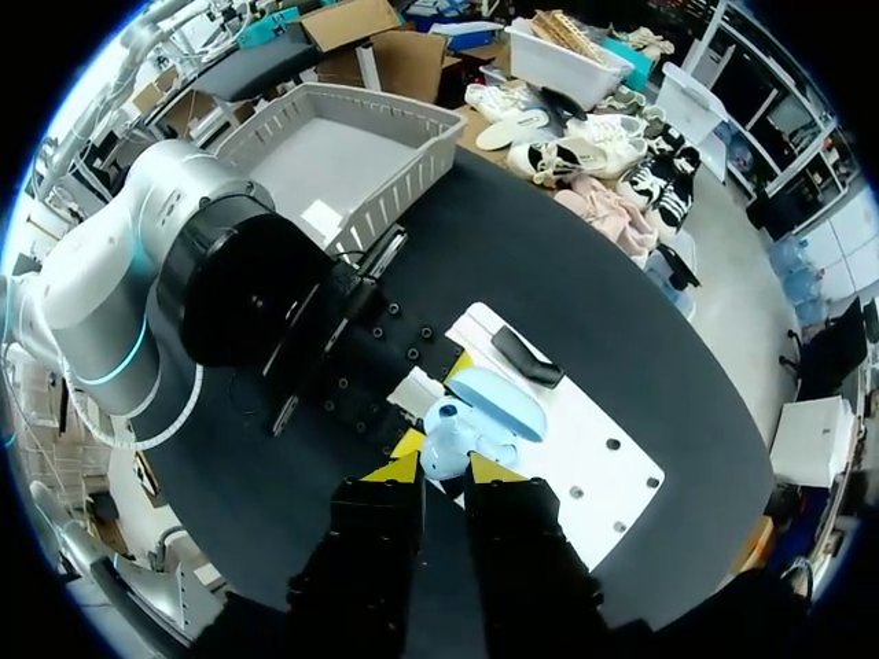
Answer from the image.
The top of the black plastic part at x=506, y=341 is 4.3cm above the table.
